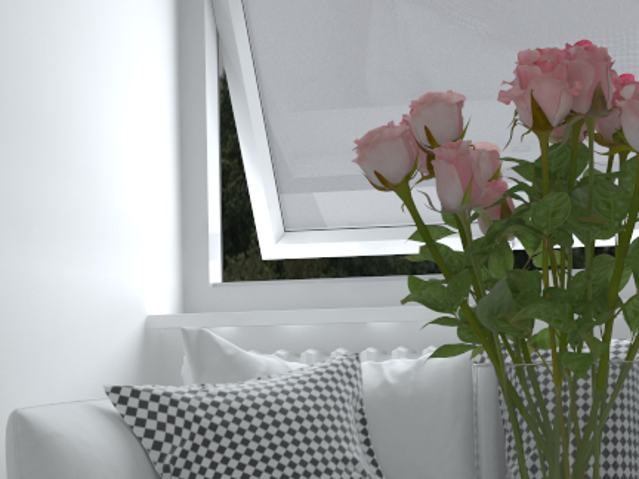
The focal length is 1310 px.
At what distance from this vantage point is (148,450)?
2084 mm

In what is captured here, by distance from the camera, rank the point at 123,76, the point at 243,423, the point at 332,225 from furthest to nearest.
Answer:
the point at 332,225 → the point at 123,76 → the point at 243,423

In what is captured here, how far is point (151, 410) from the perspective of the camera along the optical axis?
210 cm

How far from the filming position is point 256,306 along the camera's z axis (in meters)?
3.03

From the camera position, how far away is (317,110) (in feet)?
10.7

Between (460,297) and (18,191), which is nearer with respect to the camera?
(460,297)

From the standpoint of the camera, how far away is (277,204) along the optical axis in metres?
3.39

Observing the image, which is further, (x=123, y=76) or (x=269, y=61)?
(x=269, y=61)

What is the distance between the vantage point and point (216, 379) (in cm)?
229

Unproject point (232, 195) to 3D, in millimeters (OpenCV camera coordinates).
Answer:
(-489, -248, 7570)

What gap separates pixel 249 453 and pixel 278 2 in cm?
141

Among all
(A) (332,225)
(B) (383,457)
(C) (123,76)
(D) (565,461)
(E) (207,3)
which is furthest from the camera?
(A) (332,225)

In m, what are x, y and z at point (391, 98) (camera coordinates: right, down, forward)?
(0.18, -0.34, 3.20)

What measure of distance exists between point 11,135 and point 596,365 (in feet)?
4.85

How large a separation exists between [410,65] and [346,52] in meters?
0.16

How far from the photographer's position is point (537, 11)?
9.90ft

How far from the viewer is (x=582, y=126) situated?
4.08ft

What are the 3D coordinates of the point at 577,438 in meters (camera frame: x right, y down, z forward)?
(0.22, 0.17, 1.11)

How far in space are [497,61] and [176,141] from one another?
78 centimetres

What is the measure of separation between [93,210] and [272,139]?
77cm

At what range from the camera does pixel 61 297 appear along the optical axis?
2493mm

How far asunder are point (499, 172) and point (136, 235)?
1614mm
